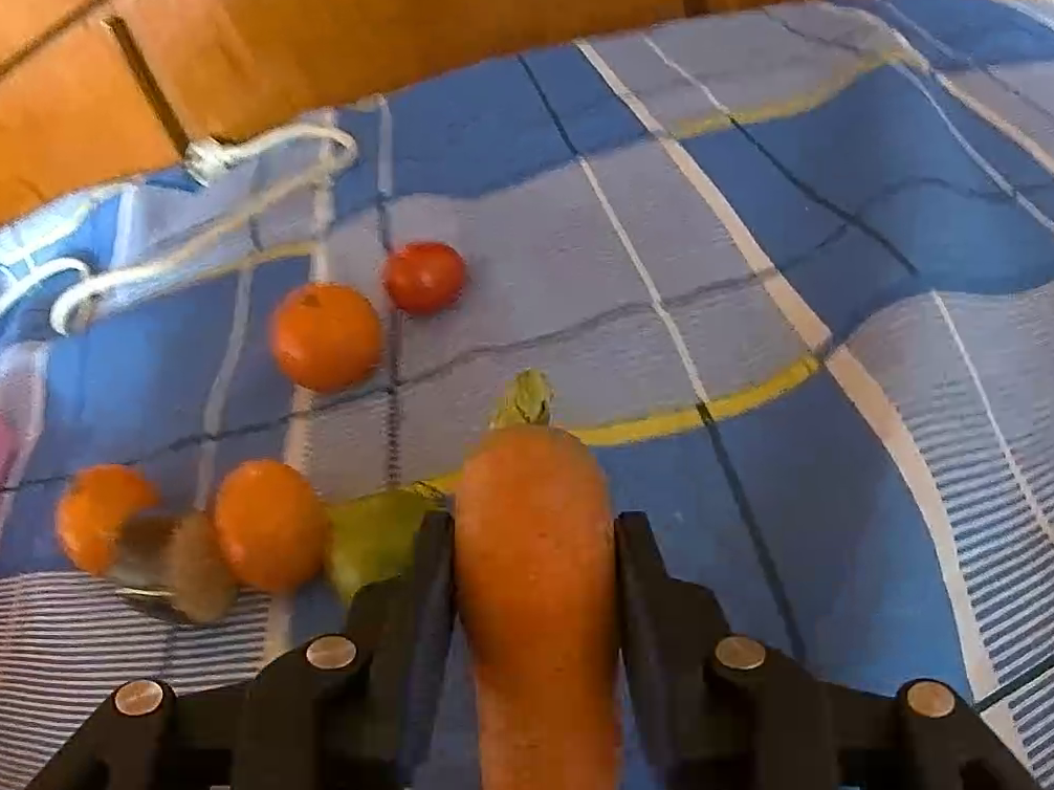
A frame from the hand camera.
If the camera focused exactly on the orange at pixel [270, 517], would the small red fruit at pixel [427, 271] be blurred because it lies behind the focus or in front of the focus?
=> behind the focus
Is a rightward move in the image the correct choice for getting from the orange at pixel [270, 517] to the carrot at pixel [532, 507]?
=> yes
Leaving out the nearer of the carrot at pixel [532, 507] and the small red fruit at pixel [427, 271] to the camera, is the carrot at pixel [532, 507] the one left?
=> no
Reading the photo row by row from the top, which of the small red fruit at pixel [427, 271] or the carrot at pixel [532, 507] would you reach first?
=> the small red fruit
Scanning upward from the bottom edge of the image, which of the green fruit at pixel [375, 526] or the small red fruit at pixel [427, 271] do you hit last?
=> the small red fruit
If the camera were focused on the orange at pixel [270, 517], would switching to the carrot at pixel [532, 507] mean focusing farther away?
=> no
